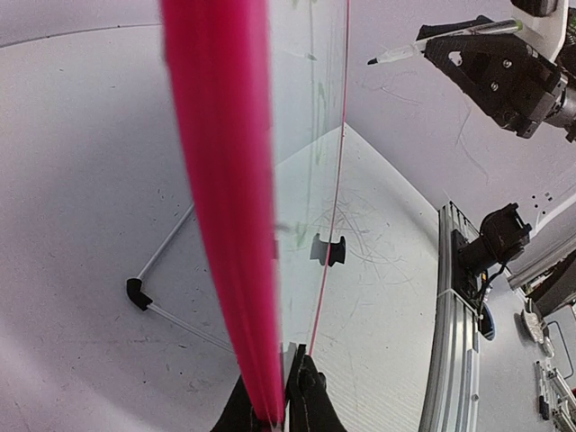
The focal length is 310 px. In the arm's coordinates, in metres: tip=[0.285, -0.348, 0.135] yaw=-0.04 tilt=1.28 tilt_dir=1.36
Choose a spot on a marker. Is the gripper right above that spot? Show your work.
Marker: pixel (510, 26)
Spot straight below the gripper: (183, 405)
Offset right in the picture ≈ 0.103 m
Offset up in the picture ≈ 0.177 m
Picture right, in the arm's axes = (cos(yaw), sin(yaw)) = (cos(-0.04), sin(-0.04)) = (0.999, -0.040)
Picture up, in the arm's axes = (-sin(yaw), cos(yaw)) = (0.040, 0.999)
Move = offset right × picture right + offset up × picture up = 0.103 × (0.999, -0.040) + 0.177 × (0.040, 0.999) = (0.110, 0.173) m
New position = tip + move = (0.285, -0.348) + (0.110, 0.173) = (0.395, -0.175) m
Distance to move = √(0.110² + 0.173²) = 0.205 m
Lined up (within 0.02 m)? 0.205 ≥ 0.02, so no
